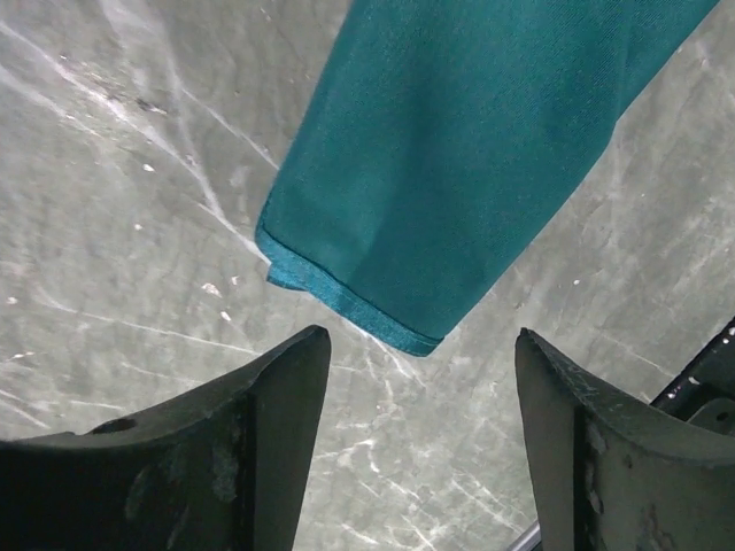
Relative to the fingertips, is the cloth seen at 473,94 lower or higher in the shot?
higher
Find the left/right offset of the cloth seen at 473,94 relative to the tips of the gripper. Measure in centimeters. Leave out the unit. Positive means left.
-1.5
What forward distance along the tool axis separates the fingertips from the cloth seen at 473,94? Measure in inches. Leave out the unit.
2.1
